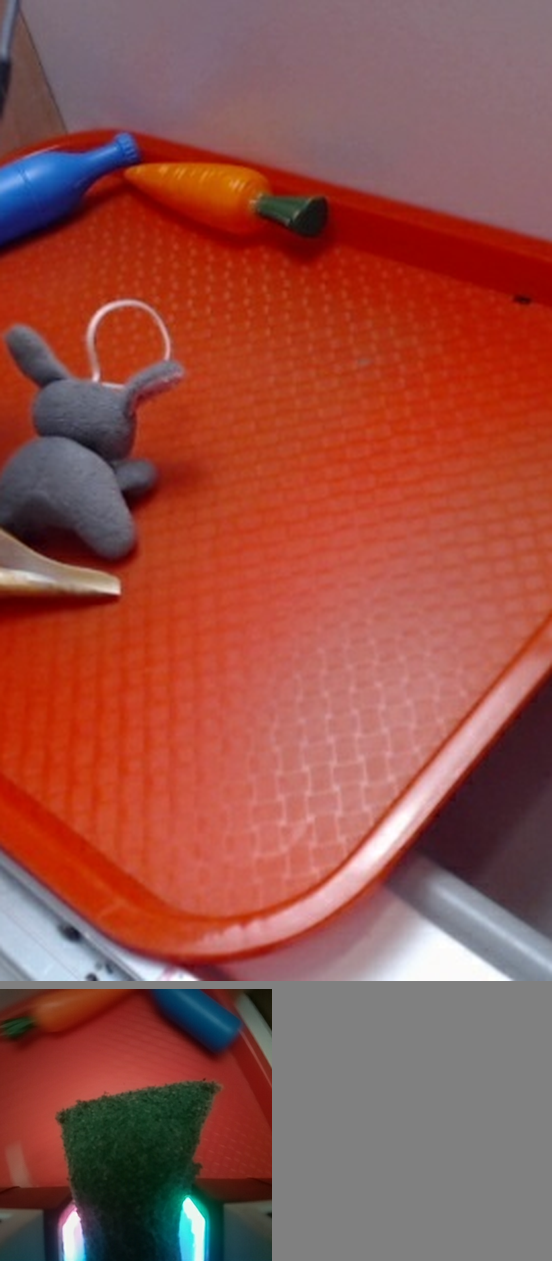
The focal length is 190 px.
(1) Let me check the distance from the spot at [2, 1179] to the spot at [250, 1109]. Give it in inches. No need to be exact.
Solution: Approx. 9 inches.
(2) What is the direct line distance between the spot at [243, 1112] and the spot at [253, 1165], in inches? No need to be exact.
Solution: Approx. 2 inches.
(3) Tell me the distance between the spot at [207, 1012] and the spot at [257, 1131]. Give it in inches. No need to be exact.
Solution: Approx. 5 inches.
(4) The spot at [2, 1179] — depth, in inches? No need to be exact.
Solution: Approx. 6 inches.
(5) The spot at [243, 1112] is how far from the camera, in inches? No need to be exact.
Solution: Approx. 7 inches.
